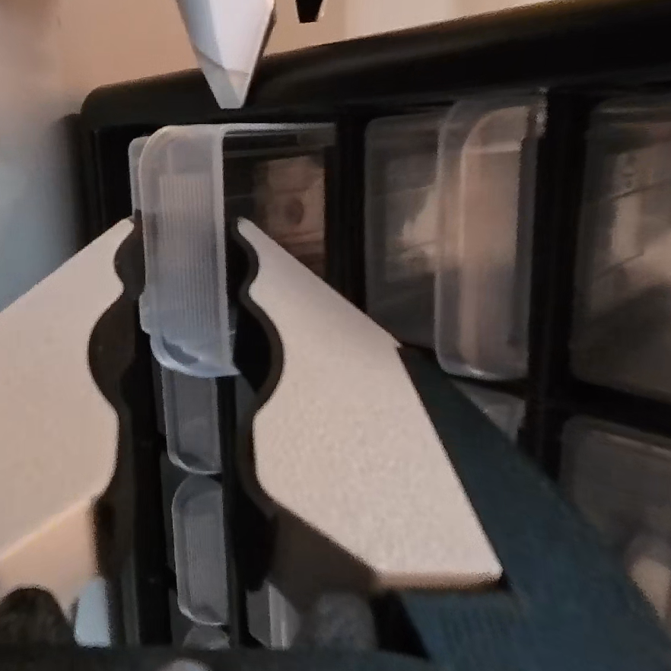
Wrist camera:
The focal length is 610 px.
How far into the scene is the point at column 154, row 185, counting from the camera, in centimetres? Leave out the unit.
12.3
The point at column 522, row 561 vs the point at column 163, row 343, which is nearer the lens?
point at column 522, row 561
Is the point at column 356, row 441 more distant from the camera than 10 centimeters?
No.
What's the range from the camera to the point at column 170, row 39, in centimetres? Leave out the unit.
22.4
